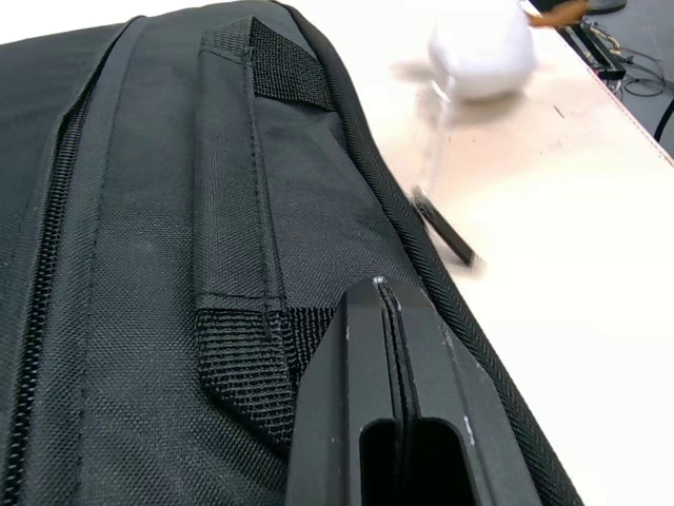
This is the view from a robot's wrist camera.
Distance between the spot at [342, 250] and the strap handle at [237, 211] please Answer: 3.1 centimeters
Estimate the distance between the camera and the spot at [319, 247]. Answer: 11.4 centimeters
